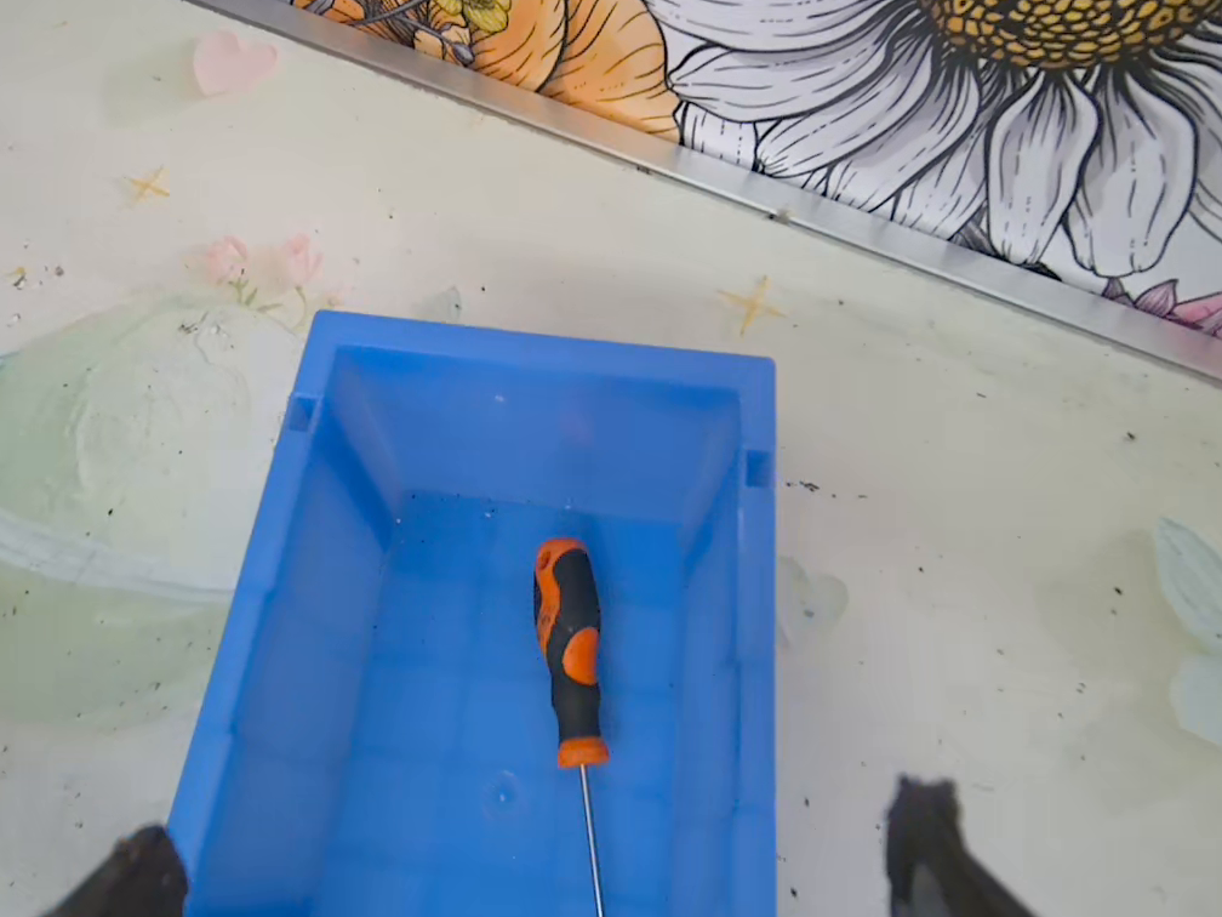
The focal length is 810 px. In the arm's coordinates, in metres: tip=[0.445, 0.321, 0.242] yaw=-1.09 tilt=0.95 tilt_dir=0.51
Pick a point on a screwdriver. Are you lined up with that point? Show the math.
Screwdriver: at (567, 643)
Spot straight below the gripper: (555, 861)
Error right in the picture: about 0.005 m
Error up in the picture: about 0.068 m
Picture right, in the arm's axes = (cos(yaw), sin(yaw)) = (cos(-1.09), sin(-1.09)) = (0.462, -0.887)
Picture up, in the arm's axes = (-sin(yaw), cos(yaw)) = (0.887, 0.462)
Move = error right * picture right + error up * picture up = 0.005 * (0.462, -0.887) + 0.068 * (0.887, 0.462) = (0.063, 0.027) m
New position = tip + move = (0.445, 0.321) + (0.063, 0.027) = (0.508, 0.348) m
Length of the move = sqrt(0.063^2 + 0.027^2) = 0.069 m
Lined up (within 0.02 m)? 0.069 >= 0.02, so no
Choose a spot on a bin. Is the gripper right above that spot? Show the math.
Bin: at (250, 706)
Spot straight below the gripper: (555, 861)
Error right in the picture: about -0.082 m
Error up in the picture: about 0.036 m
Picture right, in the arm's axes = (cos(yaw), sin(yaw)) = (cos(-1.09), sin(-1.09)) = (0.462, -0.887)
Picture up, in the arm's axes = (-sin(yaw), cos(yaw)) = (0.887, 0.462)
Move = error right * picture right + error up * picture up = -0.082 * (0.462, -0.887) + 0.036 * (0.887, 0.462) = (-0.006, 0.089) m
New position = tip + move = (0.445, 0.321) + (-0.006, 0.089) = (0.439, 0.410) m
Length of the move = sqrt((-0.006)^2 + 0.089^2) = 0.089 m
Lined up (within 0.02 m)? 0.089 >= 0.02, so no
